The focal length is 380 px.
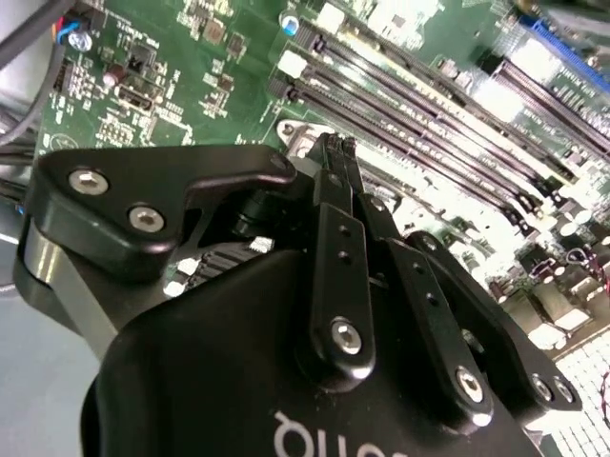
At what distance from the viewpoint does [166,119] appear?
0.17m

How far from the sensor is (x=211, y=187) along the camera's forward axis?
0.10 metres

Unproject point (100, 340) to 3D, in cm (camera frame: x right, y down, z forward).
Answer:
(-3.7, 2.1, 6.8)

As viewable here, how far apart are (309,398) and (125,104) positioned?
149 millimetres

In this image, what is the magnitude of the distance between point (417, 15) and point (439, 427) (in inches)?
5.59

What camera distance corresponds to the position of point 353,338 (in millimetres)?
69

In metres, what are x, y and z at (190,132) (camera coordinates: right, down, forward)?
(-0.051, -0.043, 0.170)

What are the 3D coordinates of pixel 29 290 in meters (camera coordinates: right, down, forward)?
(-0.061, 0.014, 0.084)

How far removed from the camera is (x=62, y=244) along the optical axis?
0.07 metres

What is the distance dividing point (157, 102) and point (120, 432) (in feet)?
0.47

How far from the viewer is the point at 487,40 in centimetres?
15.1

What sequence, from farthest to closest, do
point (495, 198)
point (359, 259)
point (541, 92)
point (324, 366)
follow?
point (495, 198), point (541, 92), point (359, 259), point (324, 366)

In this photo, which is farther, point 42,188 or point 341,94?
point 341,94

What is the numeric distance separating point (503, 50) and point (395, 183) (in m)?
0.07

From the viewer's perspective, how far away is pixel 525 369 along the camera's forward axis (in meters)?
0.09

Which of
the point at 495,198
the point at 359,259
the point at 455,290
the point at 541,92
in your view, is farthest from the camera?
the point at 495,198

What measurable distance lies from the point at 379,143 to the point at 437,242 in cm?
6.2

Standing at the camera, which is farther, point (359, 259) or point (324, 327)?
point (359, 259)

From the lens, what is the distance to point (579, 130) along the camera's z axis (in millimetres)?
166

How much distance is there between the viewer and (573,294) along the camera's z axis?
225mm

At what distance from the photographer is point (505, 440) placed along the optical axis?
7.6cm

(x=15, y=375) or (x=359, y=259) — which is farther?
(x=15, y=375)

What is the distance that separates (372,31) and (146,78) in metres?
0.09
